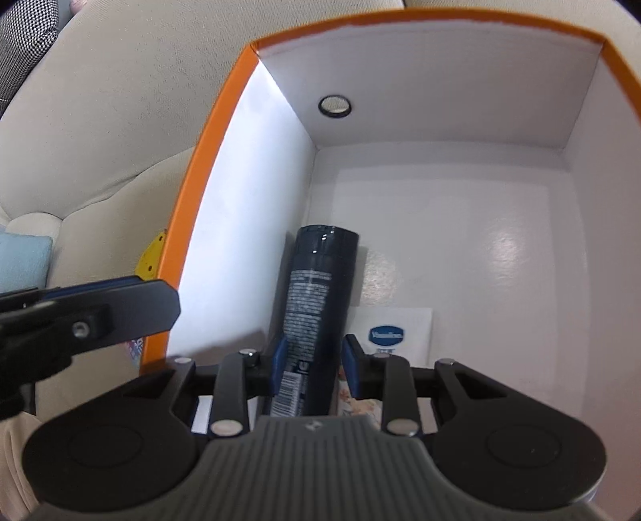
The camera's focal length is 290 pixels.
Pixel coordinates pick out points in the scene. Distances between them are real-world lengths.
The straight-line distance between pixel (179, 391) and pixel (337, 76) is 7 in.
Of the orange box @ (192, 224) and the dark spray can @ (316, 296), the one farther from the camera is the dark spray can.
The real-world distance between pixel (65, 269) and the orange box @ (192, 224) is approximately 19 in.
The segment joining pixel (504, 188) and the dark spray can @ (316, 296) has a length of 6 in.
Checking pixel (259, 229) against pixel (65, 269), the one with less depth is pixel (259, 229).
